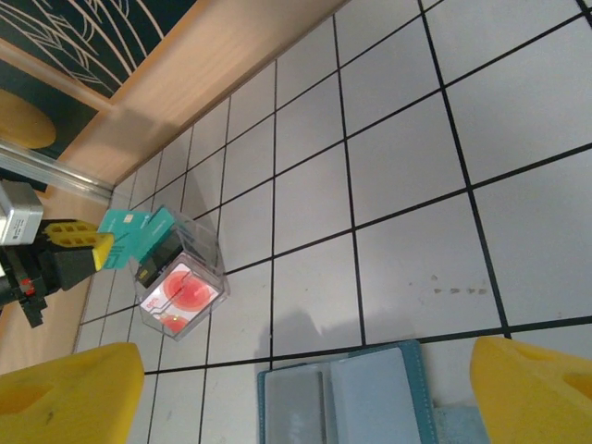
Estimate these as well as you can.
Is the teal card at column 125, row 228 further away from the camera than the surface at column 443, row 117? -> yes
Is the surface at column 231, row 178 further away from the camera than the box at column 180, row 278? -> yes
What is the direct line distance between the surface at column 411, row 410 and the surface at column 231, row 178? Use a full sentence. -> The segment joining the surface at column 411, row 410 and the surface at column 231, row 178 has a length of 34.9cm.
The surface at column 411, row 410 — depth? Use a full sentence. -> The camera sees the surface at column 411, row 410 at a depth of 23.2cm.
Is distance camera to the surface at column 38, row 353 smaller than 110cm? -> yes
